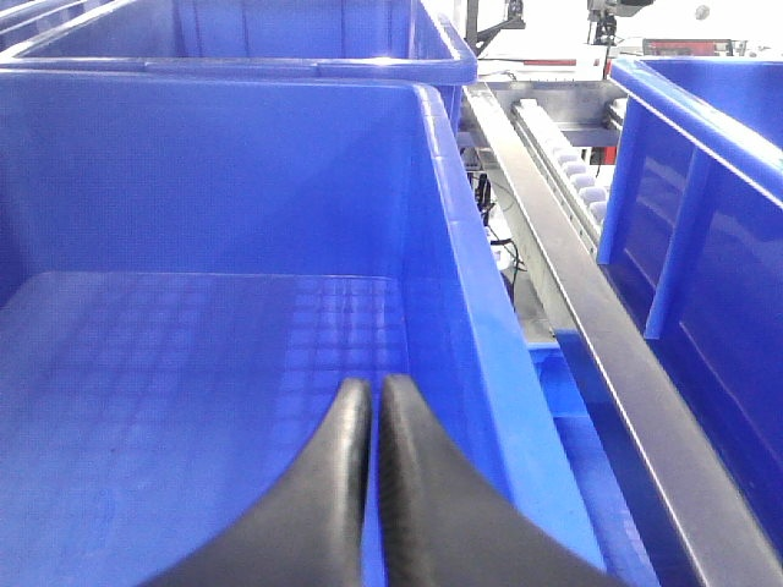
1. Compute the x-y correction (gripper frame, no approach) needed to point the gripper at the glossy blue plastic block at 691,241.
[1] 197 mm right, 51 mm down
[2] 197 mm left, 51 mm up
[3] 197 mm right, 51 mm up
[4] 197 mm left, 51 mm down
[1]
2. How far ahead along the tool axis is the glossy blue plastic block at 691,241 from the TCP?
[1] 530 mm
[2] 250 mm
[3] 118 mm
[2]
